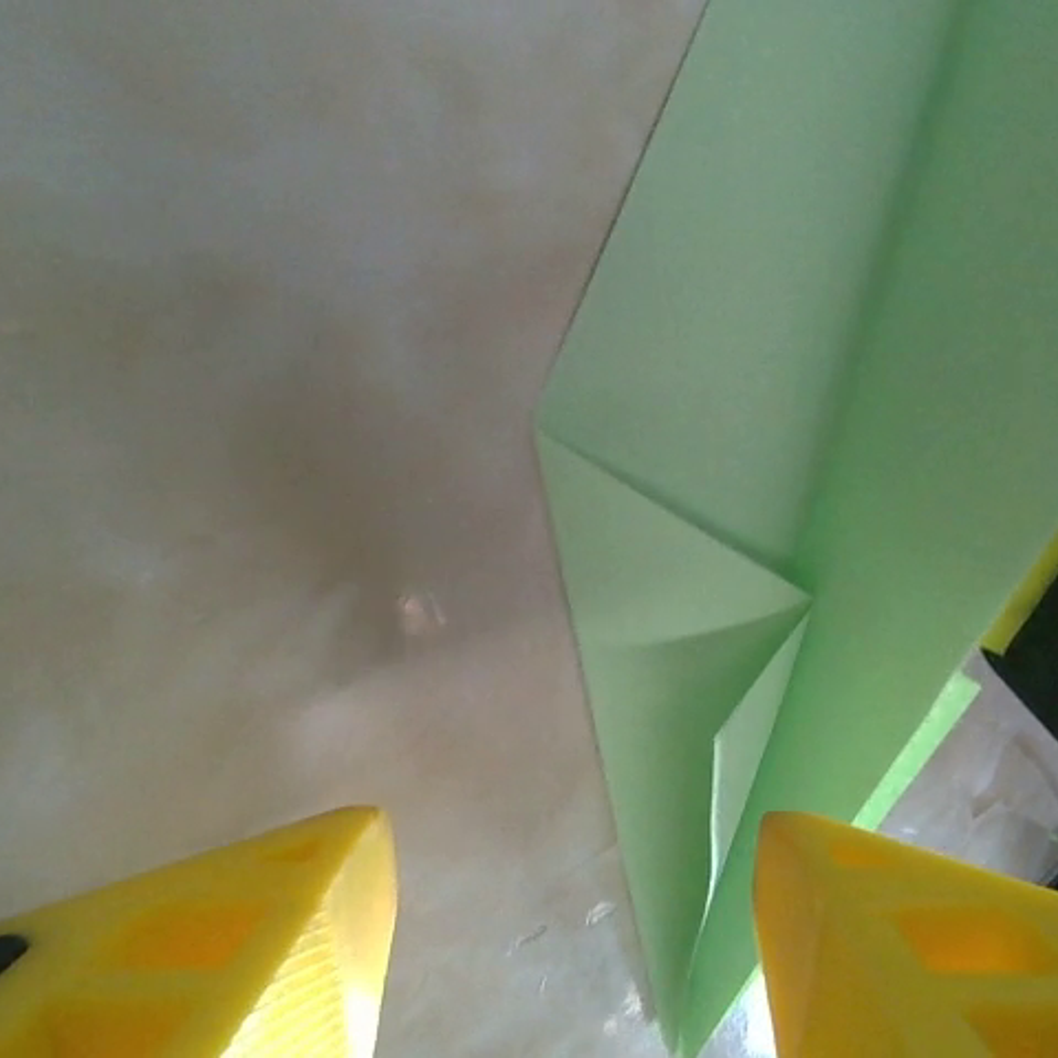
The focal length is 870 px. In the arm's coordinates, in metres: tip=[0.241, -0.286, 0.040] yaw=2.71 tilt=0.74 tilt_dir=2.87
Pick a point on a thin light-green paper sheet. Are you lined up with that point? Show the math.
Thin light-green paper sheet: at (922, 236)
Spot straight below the gripper: (436, 747)
Gap right in the picture ≈ 0.087 m
Gap up in the picture ≈ 0.062 m
Picture right, in the arm's axes = (cos(yaw), sin(yaw)) = (cos(2.71), sin(2.71)) = (-0.908, 0.418)
Picture up, in the arm's axes = (-sin(yaw), cos(yaw)) = (-0.418, -0.908)
Move = gap right × picture right + gap up × picture up = 0.087 × (-0.908, 0.418) + 0.062 × (-0.418, -0.908) = (-0.105, -0.020) m
Goal = tip + move = (0.241, -0.286) + (-0.105, -0.020) = (0.136, -0.306) m
Distance to move = √((-0.105)² + (-0.020)²) = 0.107 m
Lined up (within 0.02 m)? 0.107 ≥ 0.02, so no
